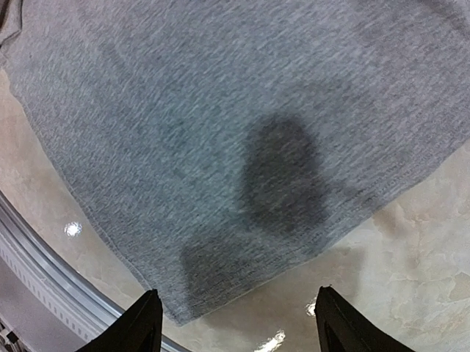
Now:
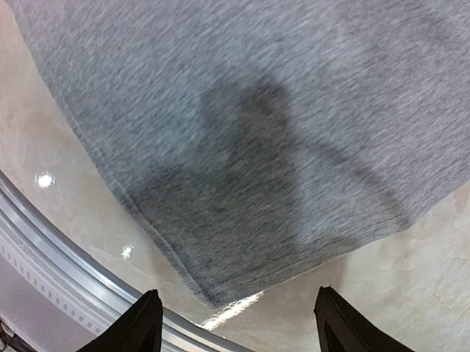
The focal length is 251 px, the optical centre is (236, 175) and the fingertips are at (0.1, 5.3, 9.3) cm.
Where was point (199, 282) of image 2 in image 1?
[165, 303]
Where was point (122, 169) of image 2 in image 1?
[103, 219]
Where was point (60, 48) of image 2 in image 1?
[55, 136]
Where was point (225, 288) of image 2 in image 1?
[185, 308]
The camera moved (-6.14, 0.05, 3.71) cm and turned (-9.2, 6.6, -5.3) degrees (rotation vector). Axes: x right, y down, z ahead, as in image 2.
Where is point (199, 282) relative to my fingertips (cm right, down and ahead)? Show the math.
Match in image 1: (165, 303)
Lens distortion: too large to triangulate
Depth by eye ≈ 15.1 cm
Right of the camera ≈ -2.4 cm
Down from the camera ≈ 7.0 cm
From the fingertips = (right, down, depth) − fingertips = (-2.4, 7.0, 15.1) − (0.1, 5.3, 9.3) = (-2.5, 1.7, 5.8) cm
Between the fingers? no
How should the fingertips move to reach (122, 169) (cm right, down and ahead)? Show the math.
Match in image 1: (103, 219)
Lens distortion: too large to triangulate
Depth by eye ≈ 12.6 cm
Right of the camera ≈ -6.1 cm
Down from the camera ≈ -0.3 cm
From the fingertips = (right, down, depth) − fingertips = (-6.1, -0.3, 12.6) − (0.1, 5.3, 9.3) = (-6.2, -5.6, 3.3) cm
Between the fingers? no
